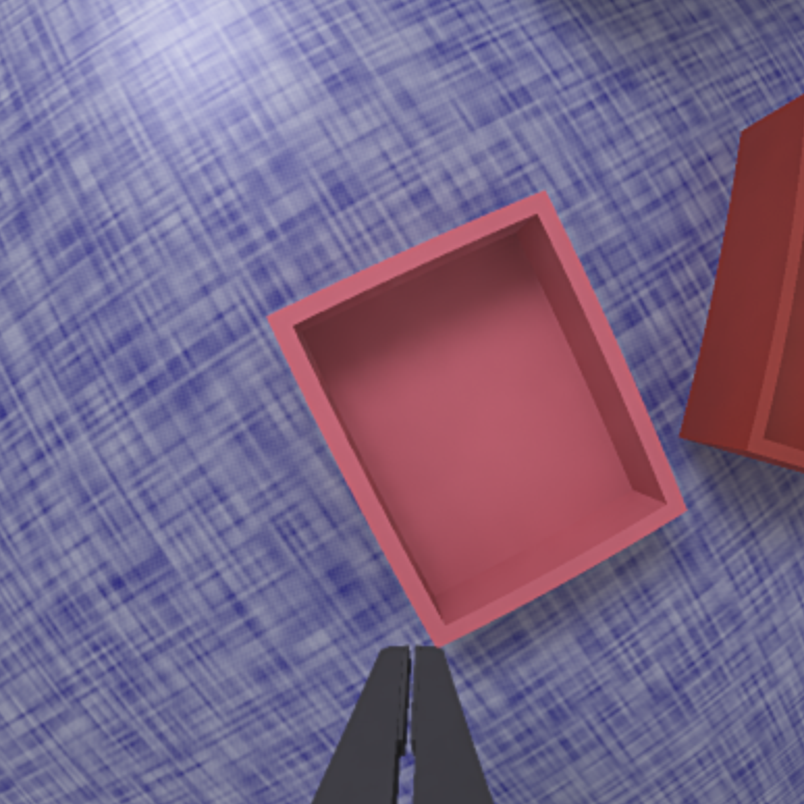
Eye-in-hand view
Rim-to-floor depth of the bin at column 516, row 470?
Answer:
25 mm
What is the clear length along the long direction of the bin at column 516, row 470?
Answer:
92 mm
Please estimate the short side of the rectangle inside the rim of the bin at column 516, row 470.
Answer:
73 mm
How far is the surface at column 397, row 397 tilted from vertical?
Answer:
90 deg
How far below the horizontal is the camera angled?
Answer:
85 deg
